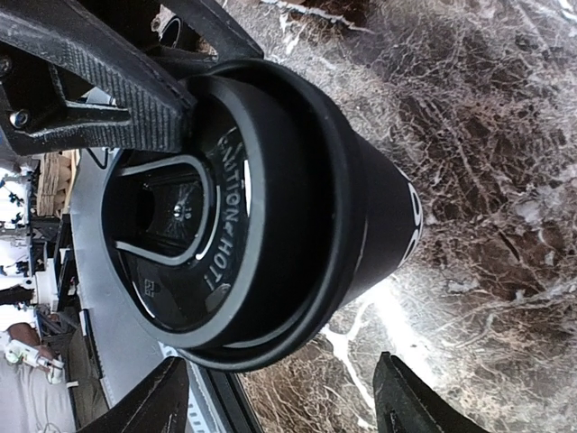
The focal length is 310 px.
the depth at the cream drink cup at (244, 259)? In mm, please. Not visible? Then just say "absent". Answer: absent
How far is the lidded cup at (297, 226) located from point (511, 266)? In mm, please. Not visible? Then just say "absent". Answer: 124
